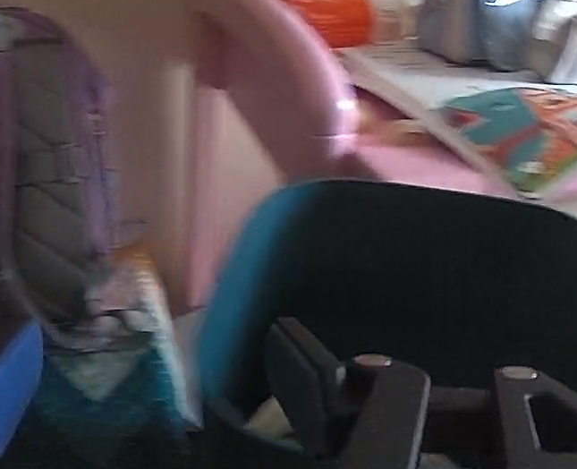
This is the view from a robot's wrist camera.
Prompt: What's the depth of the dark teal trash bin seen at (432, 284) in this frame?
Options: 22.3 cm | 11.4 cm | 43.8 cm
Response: 43.8 cm

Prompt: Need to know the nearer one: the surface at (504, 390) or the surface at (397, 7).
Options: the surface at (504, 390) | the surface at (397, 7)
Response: the surface at (504, 390)

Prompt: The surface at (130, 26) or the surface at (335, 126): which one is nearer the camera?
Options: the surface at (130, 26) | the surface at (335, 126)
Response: the surface at (335, 126)

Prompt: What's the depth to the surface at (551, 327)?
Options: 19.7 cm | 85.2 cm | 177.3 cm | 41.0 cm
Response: 41.0 cm

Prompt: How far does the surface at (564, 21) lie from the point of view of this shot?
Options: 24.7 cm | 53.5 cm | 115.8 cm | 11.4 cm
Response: 53.5 cm

